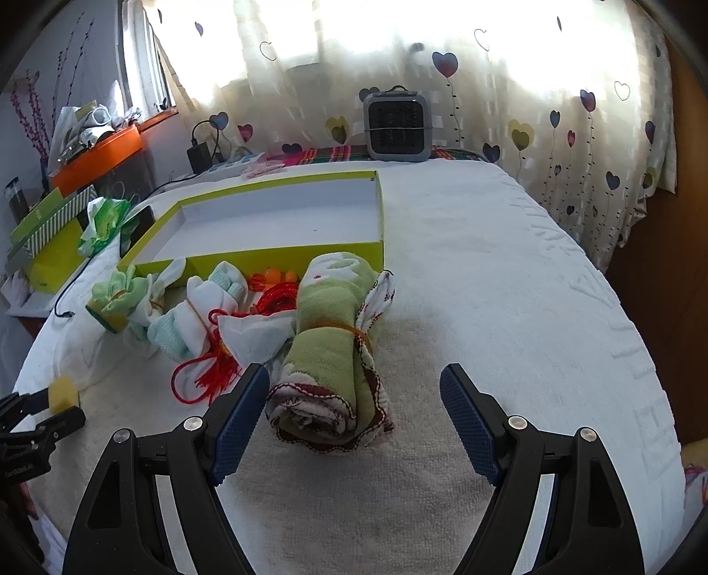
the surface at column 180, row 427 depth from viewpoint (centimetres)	6.4
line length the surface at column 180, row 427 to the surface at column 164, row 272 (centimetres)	17.4
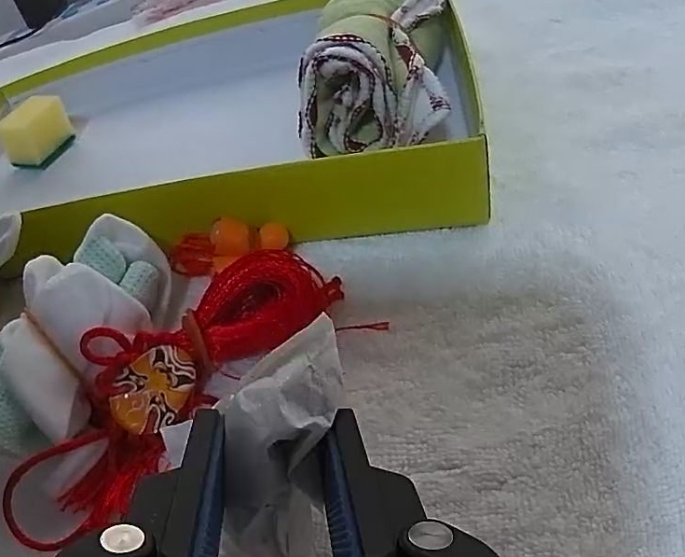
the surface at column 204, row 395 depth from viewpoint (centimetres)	15.1
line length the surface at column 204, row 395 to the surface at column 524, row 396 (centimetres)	8.4
